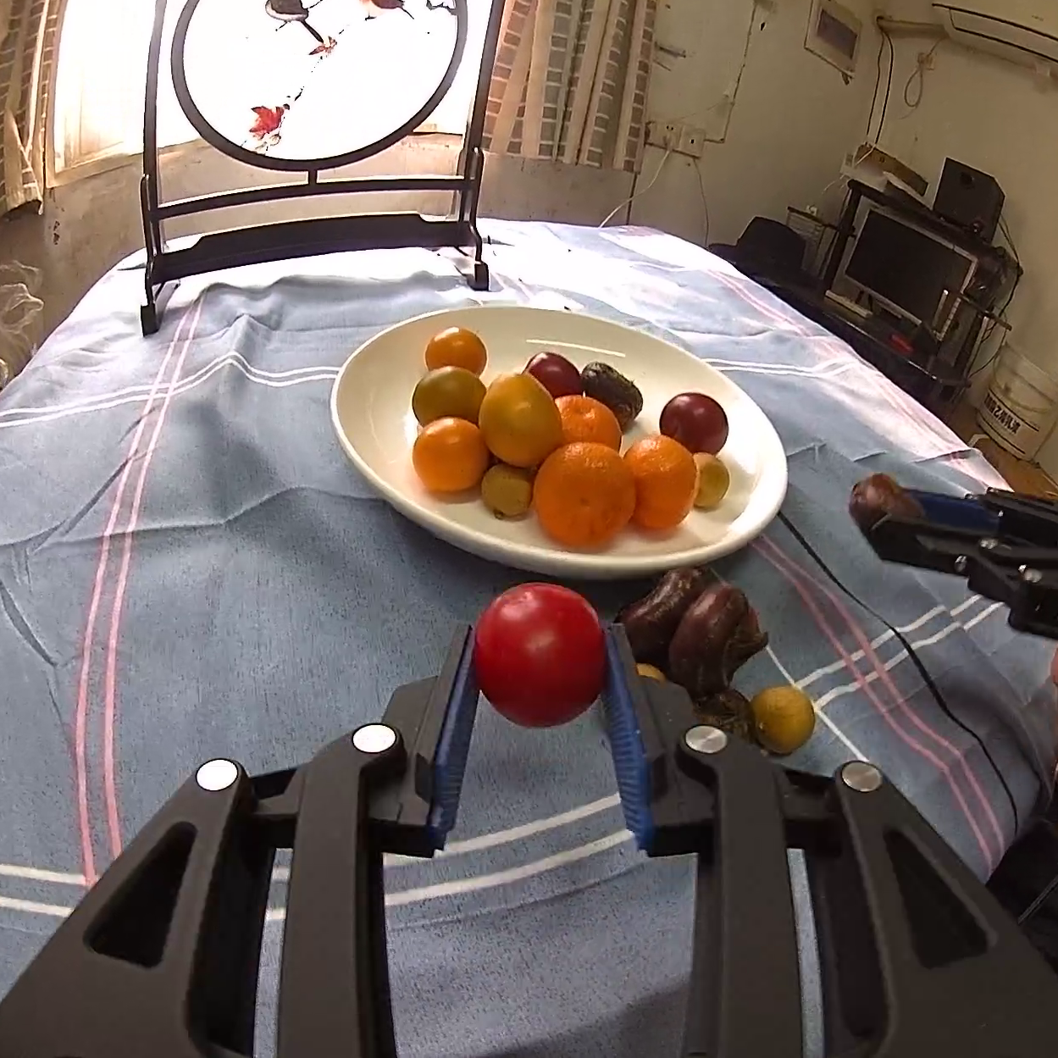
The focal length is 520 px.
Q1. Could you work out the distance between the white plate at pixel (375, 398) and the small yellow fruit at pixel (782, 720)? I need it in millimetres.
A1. 259 millimetres

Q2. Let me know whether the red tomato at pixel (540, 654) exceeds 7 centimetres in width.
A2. Nope

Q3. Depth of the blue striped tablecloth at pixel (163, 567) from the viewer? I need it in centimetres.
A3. 19.1 centimetres

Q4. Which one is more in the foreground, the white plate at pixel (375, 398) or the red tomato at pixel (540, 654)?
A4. The red tomato

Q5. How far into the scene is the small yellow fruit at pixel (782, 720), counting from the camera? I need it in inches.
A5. 6.6 inches

